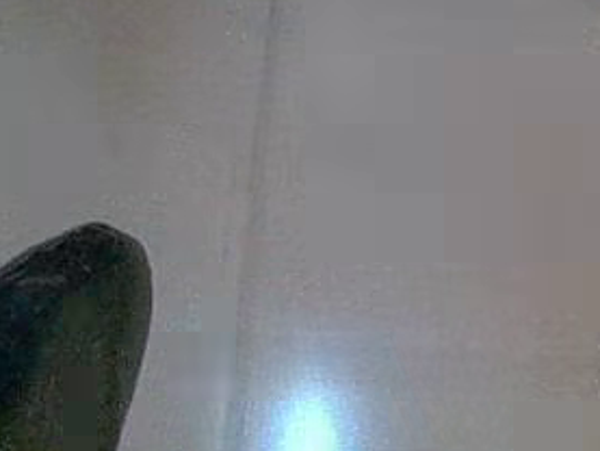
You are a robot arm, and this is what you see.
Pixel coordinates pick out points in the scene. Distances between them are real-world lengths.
1. Please give distance of the point at (585, 176) from the point at (256, 421). Tell me briefly.
About 329 mm, straight-line.
2. Depth comparison between the point at (27, 358) and the point at (585, 176): which is farther? Tell me briefly.
Farther: the point at (585, 176)
3. Give me the depth of the point at (239, 382). Tell me briefly.
It's about 680 mm away.
4. the point at (306, 79) vs the point at (46, 428), which is further away
Tell me briefly.
The point at (306, 79), it's more distant.
